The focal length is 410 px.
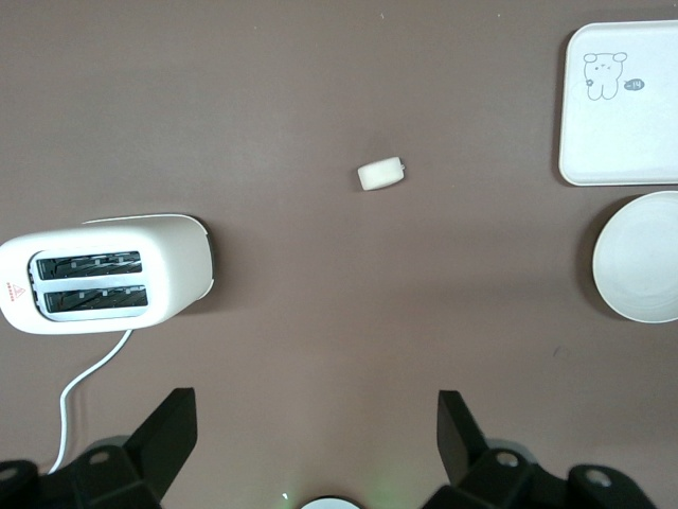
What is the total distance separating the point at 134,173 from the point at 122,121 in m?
0.077

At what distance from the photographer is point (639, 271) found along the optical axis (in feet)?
2.061

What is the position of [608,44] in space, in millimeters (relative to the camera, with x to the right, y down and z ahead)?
(373, -301, 571)

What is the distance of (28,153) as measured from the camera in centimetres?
62.3

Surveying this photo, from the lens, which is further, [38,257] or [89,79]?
[89,79]

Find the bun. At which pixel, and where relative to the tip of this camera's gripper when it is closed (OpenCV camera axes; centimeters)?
(381, 173), offset (6.7, -18.5, 42.6)

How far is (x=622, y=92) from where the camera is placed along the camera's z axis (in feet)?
1.908

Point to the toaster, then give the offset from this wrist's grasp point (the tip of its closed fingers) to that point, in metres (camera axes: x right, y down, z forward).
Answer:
(104, 275), offset (-0.290, -0.042, 0.350)

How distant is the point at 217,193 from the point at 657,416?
79.8 centimetres

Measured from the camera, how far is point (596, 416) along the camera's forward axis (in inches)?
26.58

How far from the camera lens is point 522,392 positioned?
67.1cm

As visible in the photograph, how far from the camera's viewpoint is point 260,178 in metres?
0.621

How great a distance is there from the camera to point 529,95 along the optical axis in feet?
1.939

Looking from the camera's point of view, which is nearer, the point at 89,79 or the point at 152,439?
the point at 152,439

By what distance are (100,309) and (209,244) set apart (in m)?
0.173

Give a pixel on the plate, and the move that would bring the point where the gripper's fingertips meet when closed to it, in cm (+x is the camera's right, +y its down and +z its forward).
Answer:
[638, 258], offset (46.5, -6.4, 46.1)

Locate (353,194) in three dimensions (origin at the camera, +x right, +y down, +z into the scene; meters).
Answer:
(0.017, -0.097, 0.622)

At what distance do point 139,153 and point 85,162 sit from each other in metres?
0.087

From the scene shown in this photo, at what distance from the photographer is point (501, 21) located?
1.886 feet
